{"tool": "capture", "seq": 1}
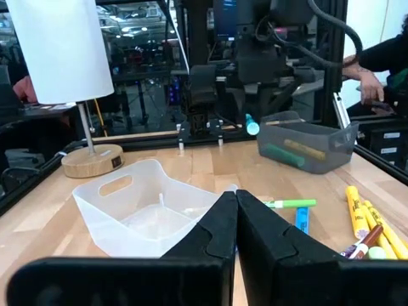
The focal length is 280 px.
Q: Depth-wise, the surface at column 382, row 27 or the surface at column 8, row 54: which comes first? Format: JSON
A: {"estimate": "surface at column 382, row 27"}
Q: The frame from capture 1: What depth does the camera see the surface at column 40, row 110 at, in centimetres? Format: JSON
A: {"estimate_cm": 186}
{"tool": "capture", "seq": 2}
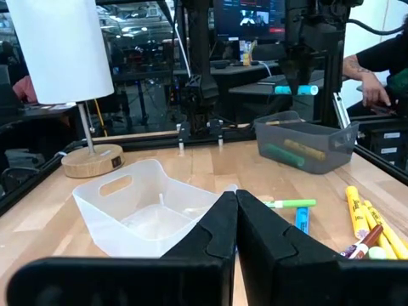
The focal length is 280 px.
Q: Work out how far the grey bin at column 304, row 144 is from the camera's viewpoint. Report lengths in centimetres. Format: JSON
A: {"estimate_cm": 54}
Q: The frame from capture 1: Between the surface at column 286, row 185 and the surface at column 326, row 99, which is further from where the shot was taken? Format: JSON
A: {"estimate": "surface at column 326, row 99"}
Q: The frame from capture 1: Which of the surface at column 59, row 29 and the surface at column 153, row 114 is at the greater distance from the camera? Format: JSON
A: {"estimate": "surface at column 153, row 114"}
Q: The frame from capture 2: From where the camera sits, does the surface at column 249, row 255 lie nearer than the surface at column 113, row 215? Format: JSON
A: {"estimate": true}
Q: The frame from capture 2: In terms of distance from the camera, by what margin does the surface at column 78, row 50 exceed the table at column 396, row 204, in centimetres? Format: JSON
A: {"estimate_cm": 12}
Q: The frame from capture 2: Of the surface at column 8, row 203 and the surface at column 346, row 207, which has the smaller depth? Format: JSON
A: {"estimate": "surface at column 346, row 207"}
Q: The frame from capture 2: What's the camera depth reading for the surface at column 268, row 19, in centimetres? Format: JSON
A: {"estimate_cm": 149}
